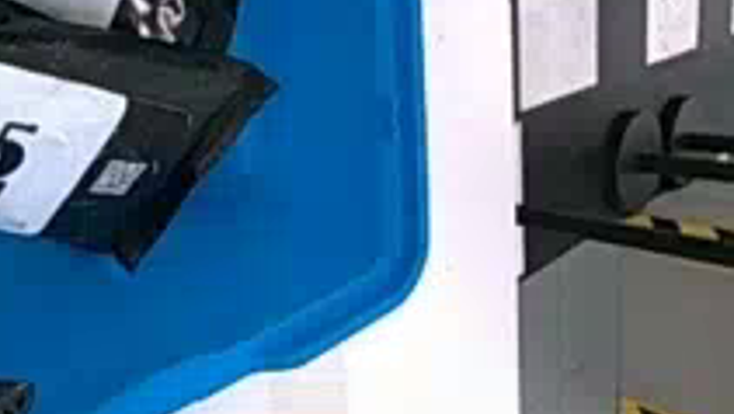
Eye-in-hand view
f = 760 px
Tell me the distance from the viewpoint to the spot at pixel [113, 273].
A: 17.8 centimeters B: 26.6 centimeters
-> B: 26.6 centimeters
how far apart the spot at pixel [391, 196] and the spot at pixel [380, 252]
A: 4.2 centimeters B: 2.2 centimeters
-> B: 2.2 centimeters
How far does the camera sit from the spot at pixel [102, 304]?
A: 25.2 centimeters B: 6.3 centimeters C: 12.6 centimeters
-> A: 25.2 centimeters
Depth estimate for the spot at pixel [380, 252], please.
A: 28.7 centimeters B: 17.3 centimeters C: 10.5 centimeters
-> A: 28.7 centimeters
I want to know how far the spot at pixel [78, 255] is from the spot at pixel [113, 273]. Give it in centimeters.
-> 1.4 centimeters
camera to the spot at pixel [673, 92] distance pls
A: 117.8 centimeters B: 259.2 centimeters C: 1254.2 centimeters D: 570.2 centimeters
-> B: 259.2 centimeters
